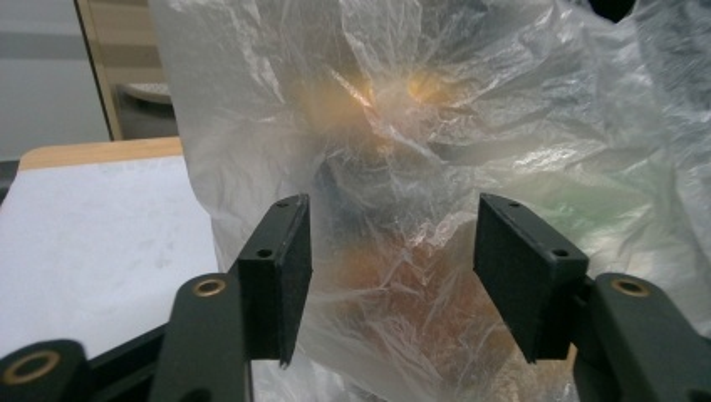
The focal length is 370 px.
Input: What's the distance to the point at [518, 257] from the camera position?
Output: 8.3 centimetres.
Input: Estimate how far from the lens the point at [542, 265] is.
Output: 7.4 centimetres.
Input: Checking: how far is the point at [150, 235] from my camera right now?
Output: 34.0 centimetres.
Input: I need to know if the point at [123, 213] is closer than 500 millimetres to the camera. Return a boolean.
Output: True
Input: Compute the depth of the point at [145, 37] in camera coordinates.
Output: 120.4 centimetres.
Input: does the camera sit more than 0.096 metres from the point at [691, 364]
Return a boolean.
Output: False
